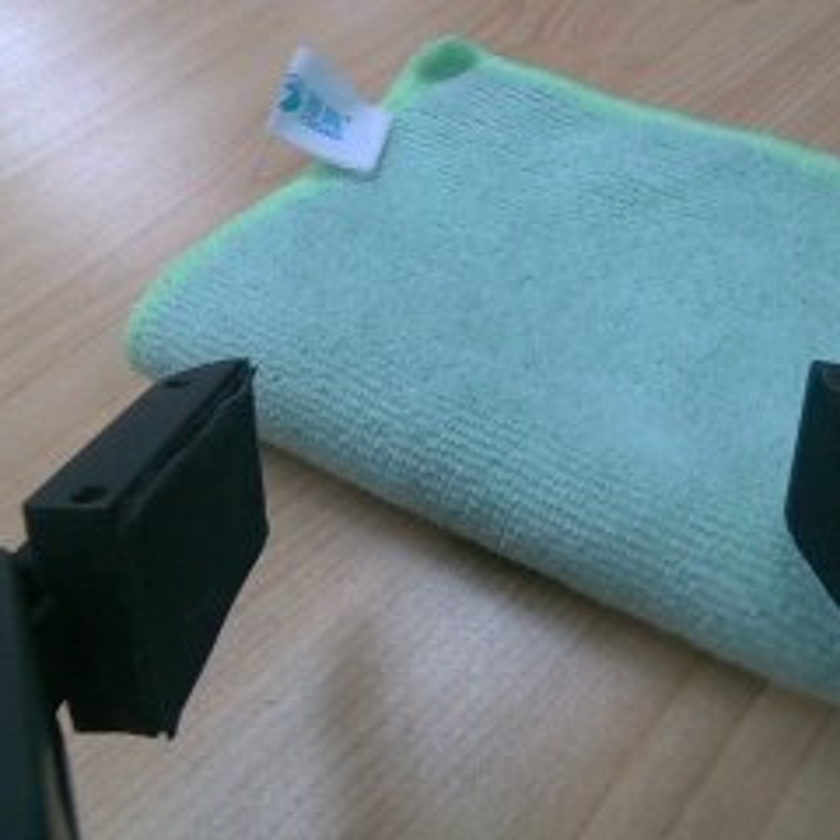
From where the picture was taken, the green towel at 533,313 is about 16 cm away.
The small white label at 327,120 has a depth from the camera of 18 cm.
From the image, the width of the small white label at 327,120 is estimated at 3 cm.
